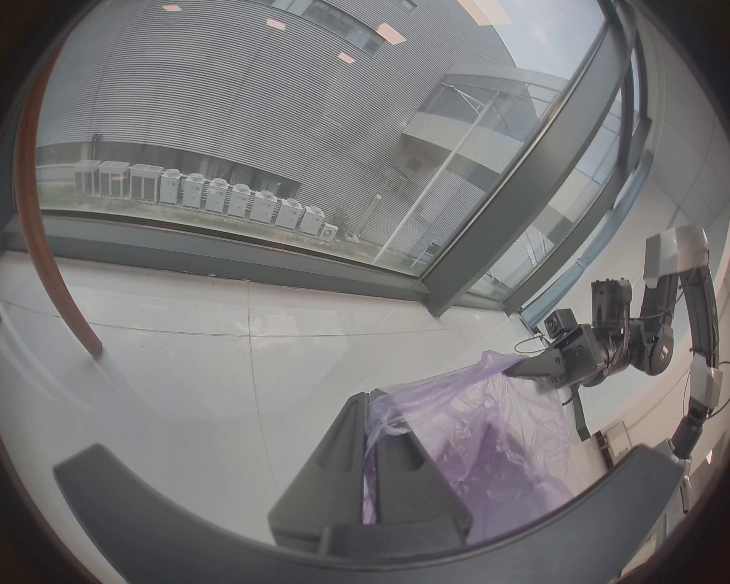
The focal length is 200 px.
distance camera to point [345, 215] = 49 cm
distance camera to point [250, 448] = 20 cm
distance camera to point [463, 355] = 68 cm
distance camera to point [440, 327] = 73 cm
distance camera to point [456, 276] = 69 cm
